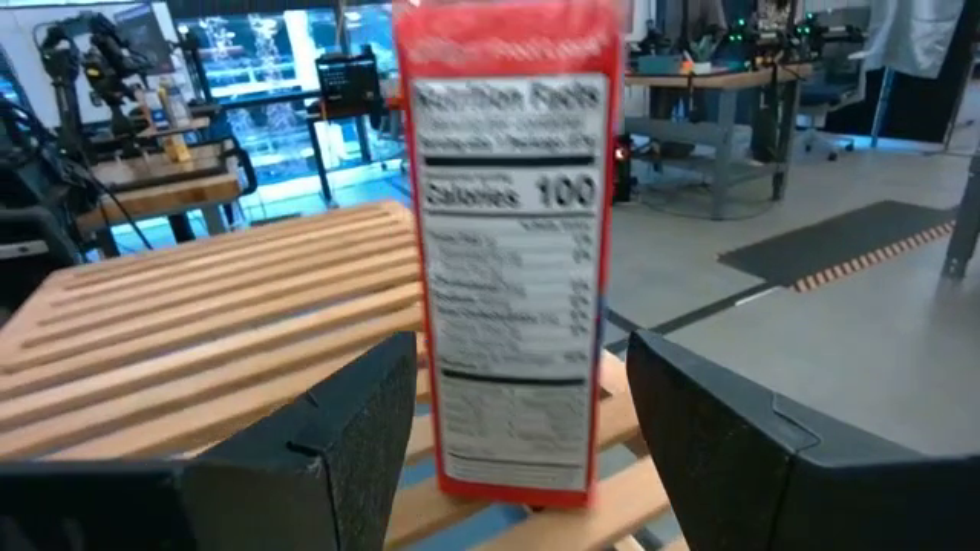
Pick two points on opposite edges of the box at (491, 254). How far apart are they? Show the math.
Real span ≈ 3.8 cm
Edge pixels: (421, 254), (607, 254)
Span in pixels = 607 - 421 = 186 px
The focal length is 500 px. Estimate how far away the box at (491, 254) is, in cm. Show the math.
Distance from the camera = focal length × real span / span in pixels = 500 × 3.8 / 186 = 10.2 cm
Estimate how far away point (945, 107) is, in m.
3.536
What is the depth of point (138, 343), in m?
0.247
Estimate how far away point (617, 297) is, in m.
2.411
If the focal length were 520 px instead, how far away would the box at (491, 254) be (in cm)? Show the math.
Distance from the camera = focal length × real span / span in pixels = 520 × 3.8 / 186 = 10.6 cm
